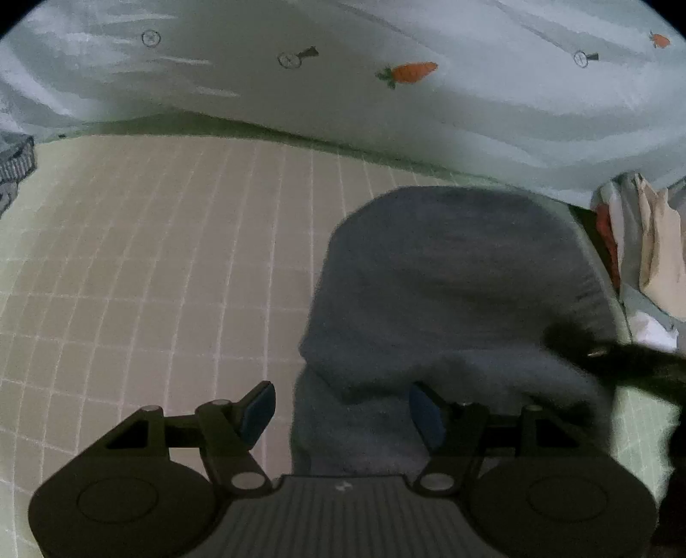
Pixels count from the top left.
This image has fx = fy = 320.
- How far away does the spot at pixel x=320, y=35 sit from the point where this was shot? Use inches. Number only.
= 10.0
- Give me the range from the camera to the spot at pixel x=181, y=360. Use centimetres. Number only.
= 22.3
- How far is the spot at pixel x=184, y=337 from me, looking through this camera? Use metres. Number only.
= 0.234
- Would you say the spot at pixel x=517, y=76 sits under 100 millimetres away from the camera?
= no
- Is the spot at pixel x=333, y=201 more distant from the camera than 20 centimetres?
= yes
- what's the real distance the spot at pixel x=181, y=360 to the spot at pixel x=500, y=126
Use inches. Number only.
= 19.1
